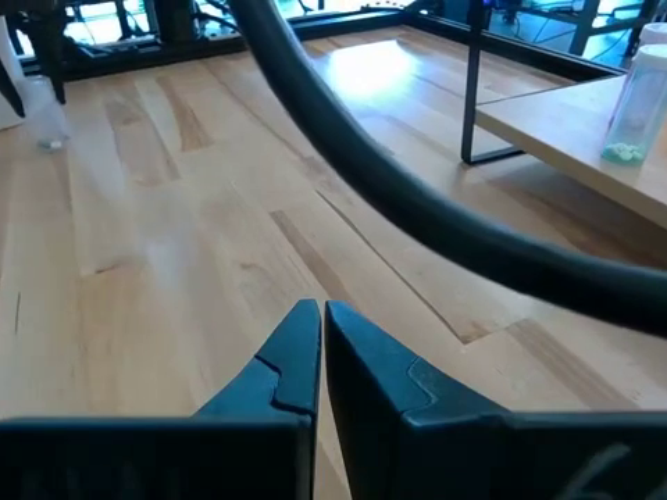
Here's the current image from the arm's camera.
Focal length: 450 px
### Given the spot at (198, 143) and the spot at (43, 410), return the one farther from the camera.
The spot at (198, 143).

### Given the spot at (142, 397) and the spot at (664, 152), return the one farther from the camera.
The spot at (664, 152).

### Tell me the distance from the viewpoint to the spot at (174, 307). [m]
Roughly 0.249m.

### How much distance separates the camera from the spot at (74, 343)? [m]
Roughly 0.226m.

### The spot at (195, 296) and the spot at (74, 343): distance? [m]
Roughly 0.068m.

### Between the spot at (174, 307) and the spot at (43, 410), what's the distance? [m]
Roughly 0.081m.

